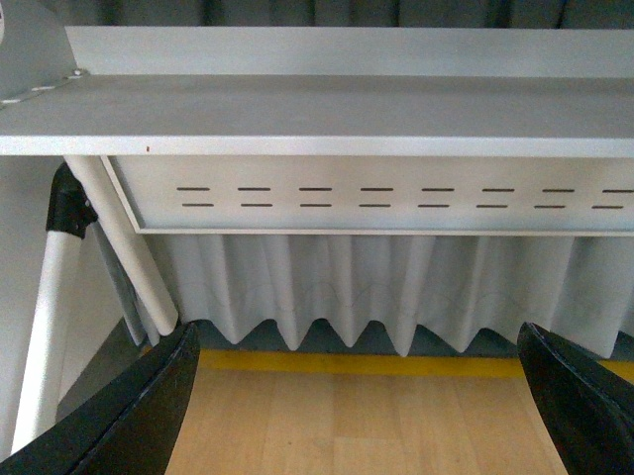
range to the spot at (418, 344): 0.836 metres
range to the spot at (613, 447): 0.070 metres
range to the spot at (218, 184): 0.567 metres
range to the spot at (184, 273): 0.736 metres
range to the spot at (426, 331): 0.821 metres
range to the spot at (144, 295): 0.629 metres
